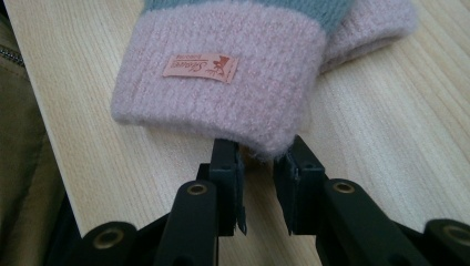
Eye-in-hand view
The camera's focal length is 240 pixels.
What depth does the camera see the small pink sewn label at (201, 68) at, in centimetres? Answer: 9.4 centimetres
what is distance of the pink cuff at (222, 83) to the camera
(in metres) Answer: 0.091 metres
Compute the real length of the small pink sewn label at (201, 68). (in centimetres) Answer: 2.8 centimetres
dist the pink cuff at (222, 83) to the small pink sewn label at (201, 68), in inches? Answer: 0.4 inches
